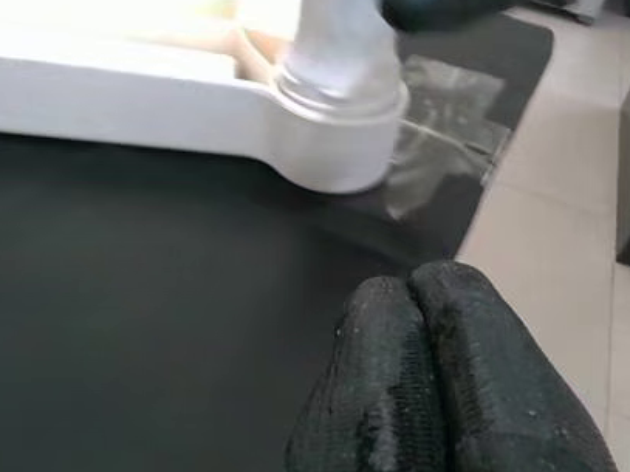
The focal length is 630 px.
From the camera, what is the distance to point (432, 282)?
0.08m

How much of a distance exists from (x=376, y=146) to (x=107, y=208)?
116 mm

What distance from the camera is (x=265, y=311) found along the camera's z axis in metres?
0.24

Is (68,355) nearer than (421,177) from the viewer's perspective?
Yes

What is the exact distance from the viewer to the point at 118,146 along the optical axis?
0.30 meters

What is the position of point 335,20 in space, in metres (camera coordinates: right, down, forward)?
(0.008, -0.083, 0.242)

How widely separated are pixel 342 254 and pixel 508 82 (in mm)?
207

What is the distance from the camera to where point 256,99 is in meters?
0.27

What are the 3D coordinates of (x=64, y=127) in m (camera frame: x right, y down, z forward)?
(-0.110, -0.048, 0.290)

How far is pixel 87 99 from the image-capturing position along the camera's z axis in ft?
0.92

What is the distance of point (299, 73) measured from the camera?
262mm

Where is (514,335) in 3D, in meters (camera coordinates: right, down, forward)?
(0.023, 0.011, 0.071)

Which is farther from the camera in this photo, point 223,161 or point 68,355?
point 223,161

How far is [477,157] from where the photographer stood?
32.7 centimetres

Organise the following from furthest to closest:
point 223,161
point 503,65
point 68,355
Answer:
point 503,65 → point 223,161 → point 68,355

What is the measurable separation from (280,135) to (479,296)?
0.693 feet

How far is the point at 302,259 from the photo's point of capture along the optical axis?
0.26 metres

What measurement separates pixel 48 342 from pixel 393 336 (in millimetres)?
176

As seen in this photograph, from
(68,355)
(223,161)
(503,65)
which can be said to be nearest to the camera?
(68,355)

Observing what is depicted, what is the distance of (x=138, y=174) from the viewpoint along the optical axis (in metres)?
0.29

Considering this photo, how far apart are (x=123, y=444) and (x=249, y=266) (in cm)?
8.3

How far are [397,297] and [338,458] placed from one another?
0.084ft
